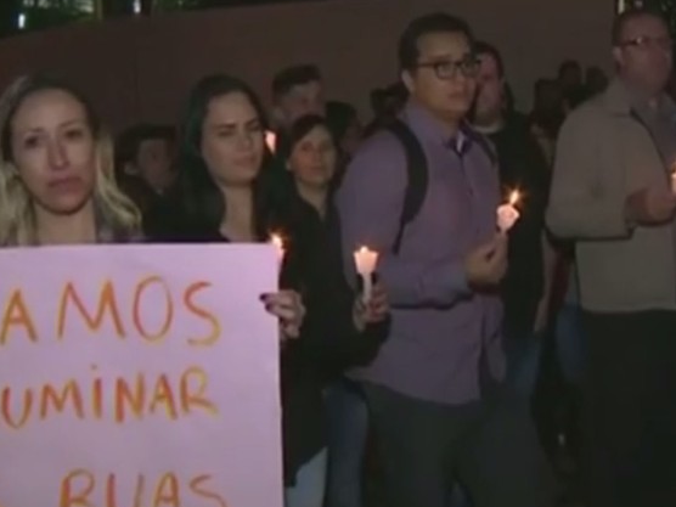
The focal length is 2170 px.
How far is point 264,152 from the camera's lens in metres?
5.58

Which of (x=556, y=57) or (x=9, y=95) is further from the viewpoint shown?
(x=556, y=57)

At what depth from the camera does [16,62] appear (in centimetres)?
1330

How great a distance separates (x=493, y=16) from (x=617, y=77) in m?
8.68

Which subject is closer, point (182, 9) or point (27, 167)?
point (27, 167)

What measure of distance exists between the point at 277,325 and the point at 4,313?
57cm

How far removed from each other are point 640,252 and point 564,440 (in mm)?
3041

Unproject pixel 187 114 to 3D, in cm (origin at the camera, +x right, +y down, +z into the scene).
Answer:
(-38, -35, 554)

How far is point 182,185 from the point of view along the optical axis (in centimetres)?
549

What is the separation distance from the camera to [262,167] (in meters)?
5.58

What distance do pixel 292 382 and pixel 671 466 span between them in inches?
84.0

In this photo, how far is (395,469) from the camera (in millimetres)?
6032

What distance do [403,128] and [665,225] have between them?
134 centimetres

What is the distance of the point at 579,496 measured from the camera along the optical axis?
917 centimetres

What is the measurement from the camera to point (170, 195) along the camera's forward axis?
5.52 metres

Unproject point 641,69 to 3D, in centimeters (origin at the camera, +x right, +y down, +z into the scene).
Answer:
(99, -60, 711)

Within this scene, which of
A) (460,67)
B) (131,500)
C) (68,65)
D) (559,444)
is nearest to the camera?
(131,500)

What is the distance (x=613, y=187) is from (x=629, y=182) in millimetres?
55

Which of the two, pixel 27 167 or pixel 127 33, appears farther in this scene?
pixel 127 33

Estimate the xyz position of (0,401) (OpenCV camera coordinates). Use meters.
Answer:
(-0.70, 0.31, 4.51)

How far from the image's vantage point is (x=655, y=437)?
7.26 m

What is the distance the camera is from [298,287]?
554cm

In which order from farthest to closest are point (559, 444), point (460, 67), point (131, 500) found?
point (559, 444) > point (460, 67) > point (131, 500)
